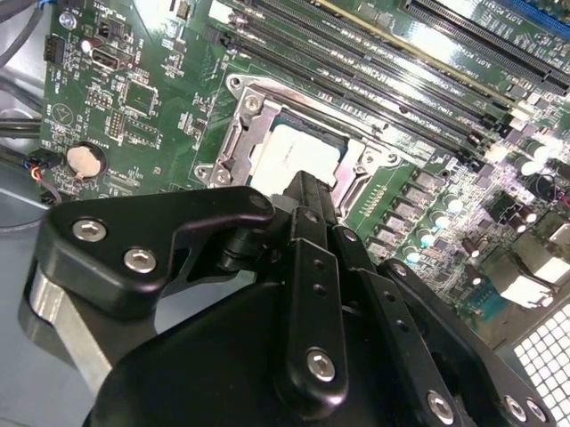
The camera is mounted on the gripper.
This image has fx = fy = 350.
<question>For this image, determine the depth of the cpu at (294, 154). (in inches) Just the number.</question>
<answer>7.7</answer>
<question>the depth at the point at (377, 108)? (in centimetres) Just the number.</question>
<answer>18.6</answer>
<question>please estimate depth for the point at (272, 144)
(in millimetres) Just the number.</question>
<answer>194</answer>
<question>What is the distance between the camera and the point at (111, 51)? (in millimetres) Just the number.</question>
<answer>181</answer>
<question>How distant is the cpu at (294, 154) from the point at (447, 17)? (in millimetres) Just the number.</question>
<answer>96</answer>
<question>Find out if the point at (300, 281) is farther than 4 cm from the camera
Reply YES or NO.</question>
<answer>YES</answer>
